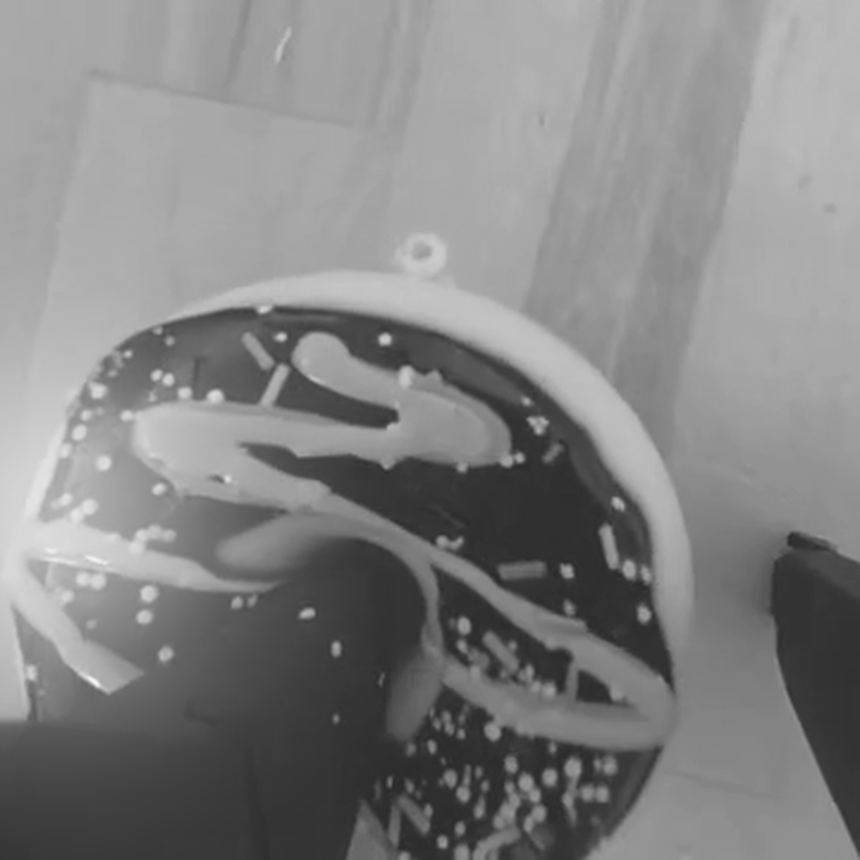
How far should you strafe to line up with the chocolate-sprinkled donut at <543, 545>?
7 millimeters left

